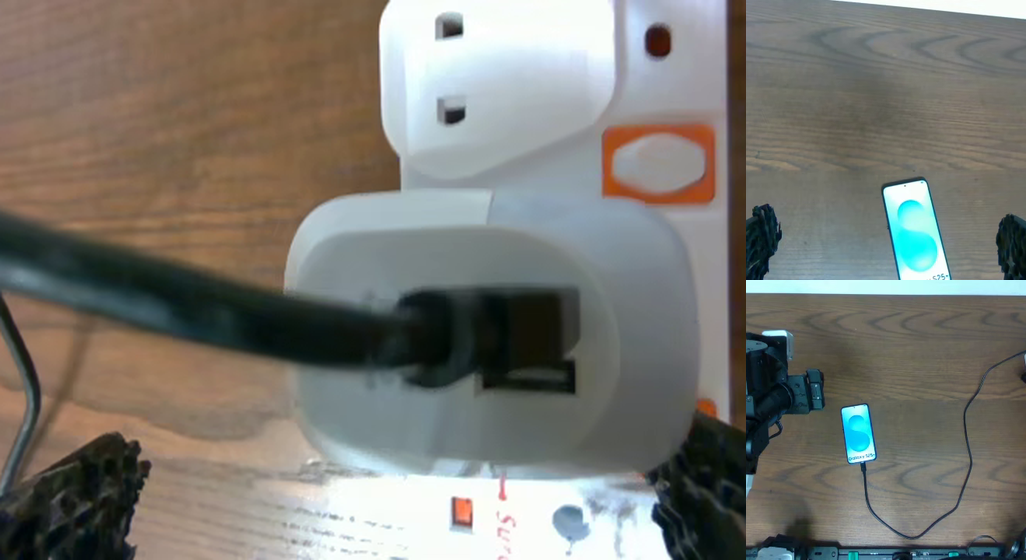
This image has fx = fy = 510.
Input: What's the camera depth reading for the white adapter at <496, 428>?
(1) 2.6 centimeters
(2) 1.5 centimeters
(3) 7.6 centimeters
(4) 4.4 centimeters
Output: 3
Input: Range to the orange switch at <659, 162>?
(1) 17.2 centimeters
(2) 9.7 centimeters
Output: 2
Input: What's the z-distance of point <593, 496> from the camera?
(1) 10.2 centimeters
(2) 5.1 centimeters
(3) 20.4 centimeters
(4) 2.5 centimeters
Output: 1
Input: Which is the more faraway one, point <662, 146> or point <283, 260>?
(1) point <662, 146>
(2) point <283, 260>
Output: 2
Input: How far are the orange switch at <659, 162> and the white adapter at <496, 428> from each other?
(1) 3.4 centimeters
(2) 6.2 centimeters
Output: 2
